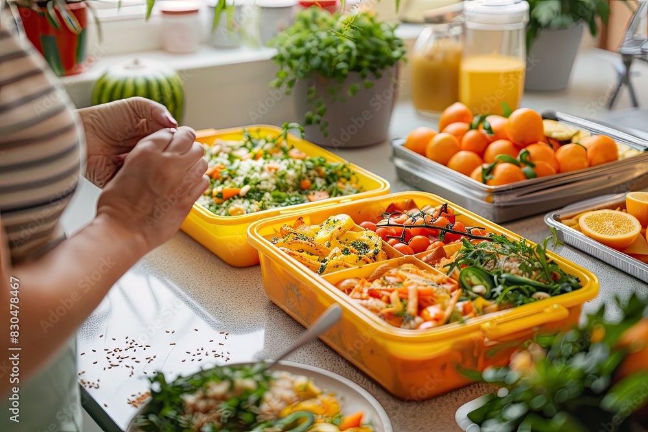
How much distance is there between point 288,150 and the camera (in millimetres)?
1486

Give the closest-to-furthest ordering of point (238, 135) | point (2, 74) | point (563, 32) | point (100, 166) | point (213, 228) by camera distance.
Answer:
point (2, 74)
point (100, 166)
point (213, 228)
point (238, 135)
point (563, 32)

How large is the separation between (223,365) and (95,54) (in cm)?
135

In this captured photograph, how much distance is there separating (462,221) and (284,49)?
70cm

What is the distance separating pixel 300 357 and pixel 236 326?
130mm

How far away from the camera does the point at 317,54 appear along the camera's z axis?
1.58 metres

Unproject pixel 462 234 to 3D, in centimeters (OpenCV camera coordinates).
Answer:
(21, 3, 106)

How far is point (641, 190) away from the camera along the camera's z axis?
4.88 feet

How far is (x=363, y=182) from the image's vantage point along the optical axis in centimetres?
138

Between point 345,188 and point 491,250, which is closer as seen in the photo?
point 491,250

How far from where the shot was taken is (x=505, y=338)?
0.83 meters

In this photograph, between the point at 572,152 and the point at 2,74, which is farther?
the point at 572,152

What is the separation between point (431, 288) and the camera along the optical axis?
2.90 ft

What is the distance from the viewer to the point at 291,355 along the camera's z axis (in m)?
0.95

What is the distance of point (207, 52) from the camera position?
198cm

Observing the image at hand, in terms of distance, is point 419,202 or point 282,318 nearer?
point 282,318

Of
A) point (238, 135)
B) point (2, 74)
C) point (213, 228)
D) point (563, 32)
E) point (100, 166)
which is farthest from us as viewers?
point (563, 32)

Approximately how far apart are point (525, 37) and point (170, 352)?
1425 millimetres

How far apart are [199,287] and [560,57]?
1.45 meters

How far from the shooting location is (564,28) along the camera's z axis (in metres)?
2.04

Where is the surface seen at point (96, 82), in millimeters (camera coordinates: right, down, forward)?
(-529, -311, 1631)

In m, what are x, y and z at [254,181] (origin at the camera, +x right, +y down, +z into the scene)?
(-0.13, -0.07, 1.33)

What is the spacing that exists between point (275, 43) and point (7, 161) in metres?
1.11
